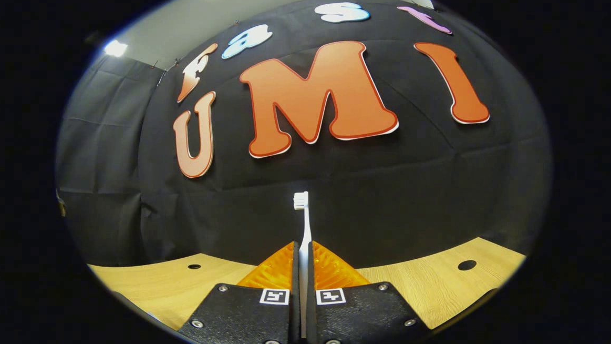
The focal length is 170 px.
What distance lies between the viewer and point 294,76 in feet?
1.155

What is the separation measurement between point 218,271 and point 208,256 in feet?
0.568

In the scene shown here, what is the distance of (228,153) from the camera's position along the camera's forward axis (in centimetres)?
44.9

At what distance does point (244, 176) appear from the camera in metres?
0.443

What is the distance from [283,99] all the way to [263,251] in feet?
1.624

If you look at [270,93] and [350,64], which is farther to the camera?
[270,93]

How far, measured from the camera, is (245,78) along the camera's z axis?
39.8 centimetres

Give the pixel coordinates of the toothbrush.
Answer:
(307, 236)

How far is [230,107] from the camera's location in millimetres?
426

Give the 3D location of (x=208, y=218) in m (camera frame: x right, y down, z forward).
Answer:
(-0.350, 0.190, 0.519)

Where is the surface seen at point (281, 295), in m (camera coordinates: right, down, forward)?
(-0.011, 0.070, 0.062)

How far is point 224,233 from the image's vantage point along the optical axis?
1.644 feet

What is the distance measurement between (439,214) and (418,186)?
0.110 m

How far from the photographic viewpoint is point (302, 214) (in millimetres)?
407

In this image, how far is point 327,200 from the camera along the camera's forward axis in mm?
382

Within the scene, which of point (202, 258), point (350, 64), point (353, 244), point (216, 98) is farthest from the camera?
point (202, 258)

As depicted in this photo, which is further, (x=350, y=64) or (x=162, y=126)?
(x=162, y=126)

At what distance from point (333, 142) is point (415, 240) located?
34.7 cm
